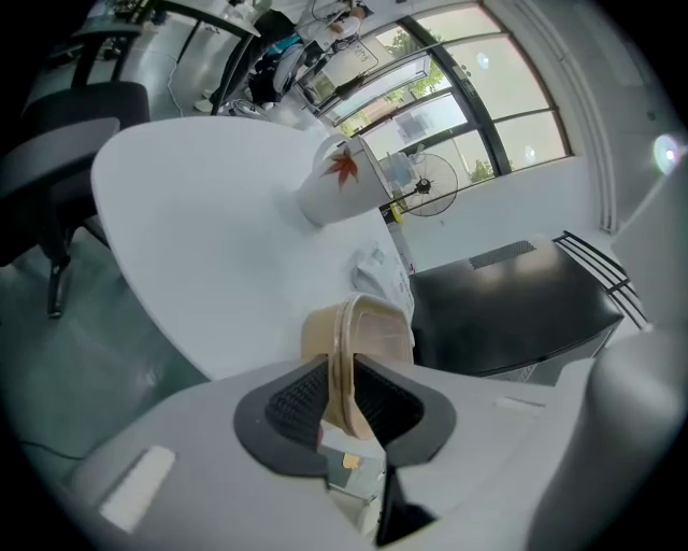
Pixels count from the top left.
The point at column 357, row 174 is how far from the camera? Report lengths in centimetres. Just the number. 13.6
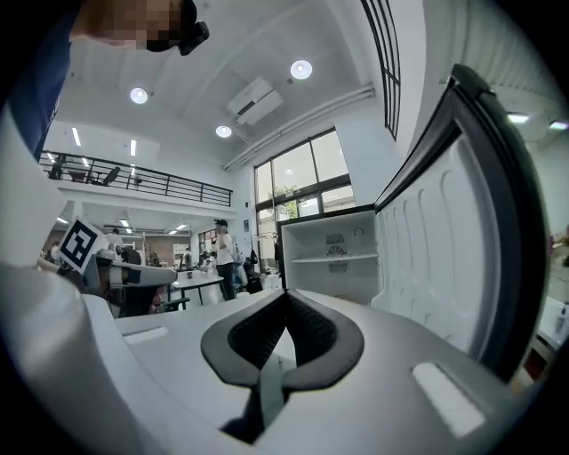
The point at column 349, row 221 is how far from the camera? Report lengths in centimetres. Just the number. 56.8
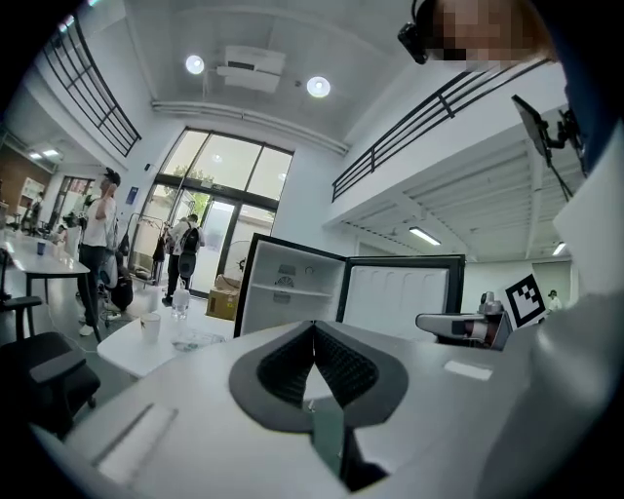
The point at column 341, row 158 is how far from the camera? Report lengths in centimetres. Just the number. 385.9
